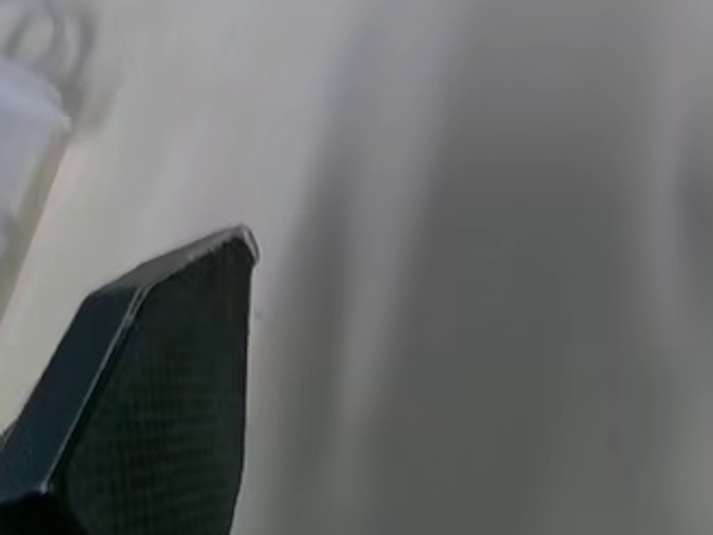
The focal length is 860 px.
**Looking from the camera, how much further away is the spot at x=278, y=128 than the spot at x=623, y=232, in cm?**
About 2.6 cm.

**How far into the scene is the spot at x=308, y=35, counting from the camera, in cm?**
Maybe 20.5 cm.

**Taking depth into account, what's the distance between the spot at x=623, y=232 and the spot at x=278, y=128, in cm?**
The distance is about 8.1 cm.

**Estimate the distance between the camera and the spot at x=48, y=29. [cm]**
I'd say 22.1 cm.

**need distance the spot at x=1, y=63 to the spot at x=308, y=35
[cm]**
Looks like 7.8 cm.

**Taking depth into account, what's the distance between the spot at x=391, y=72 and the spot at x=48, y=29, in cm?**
That's roughly 9.1 cm.

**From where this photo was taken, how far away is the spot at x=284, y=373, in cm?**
About 17.4 cm from the camera.

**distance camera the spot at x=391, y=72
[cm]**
It's about 19.7 cm away.

